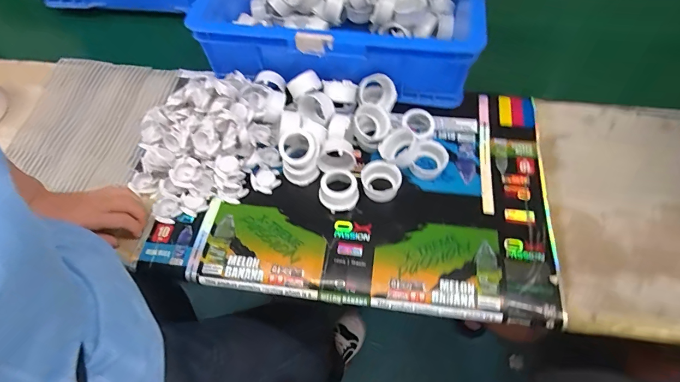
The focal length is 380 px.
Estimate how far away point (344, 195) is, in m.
0.503
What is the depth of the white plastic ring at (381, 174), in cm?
52.4
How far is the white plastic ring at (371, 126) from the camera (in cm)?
54.5
